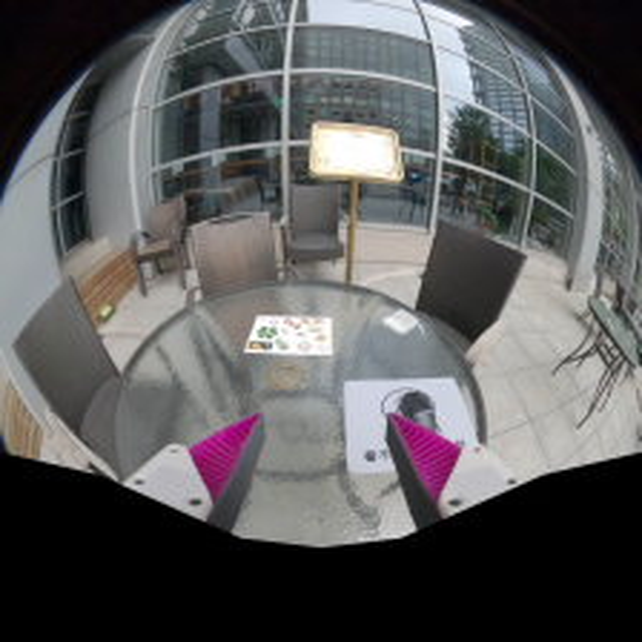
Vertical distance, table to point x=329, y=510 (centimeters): 0.0
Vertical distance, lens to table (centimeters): 42.0
